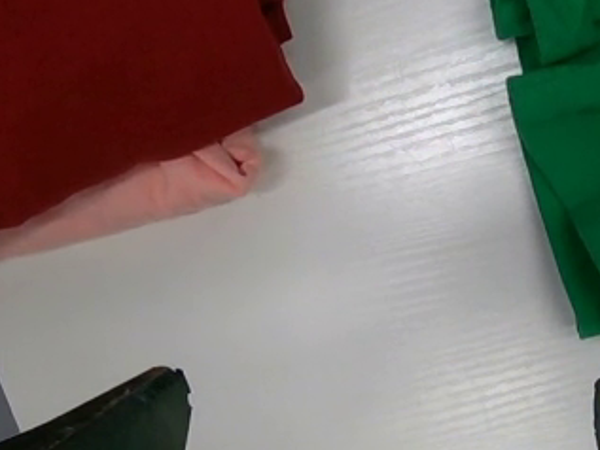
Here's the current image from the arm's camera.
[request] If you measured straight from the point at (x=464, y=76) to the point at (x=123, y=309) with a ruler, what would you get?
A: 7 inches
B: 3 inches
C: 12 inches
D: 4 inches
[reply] A: 7 inches
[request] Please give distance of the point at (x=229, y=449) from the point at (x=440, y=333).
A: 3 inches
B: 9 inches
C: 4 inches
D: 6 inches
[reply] C: 4 inches
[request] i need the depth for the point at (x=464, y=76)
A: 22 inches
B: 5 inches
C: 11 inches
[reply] C: 11 inches
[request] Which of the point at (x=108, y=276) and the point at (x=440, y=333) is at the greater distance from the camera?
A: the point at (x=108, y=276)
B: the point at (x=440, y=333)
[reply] A: the point at (x=108, y=276)
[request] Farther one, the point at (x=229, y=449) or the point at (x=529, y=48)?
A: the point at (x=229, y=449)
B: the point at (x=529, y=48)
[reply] A: the point at (x=229, y=449)
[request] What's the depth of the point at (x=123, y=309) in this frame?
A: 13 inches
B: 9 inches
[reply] A: 13 inches
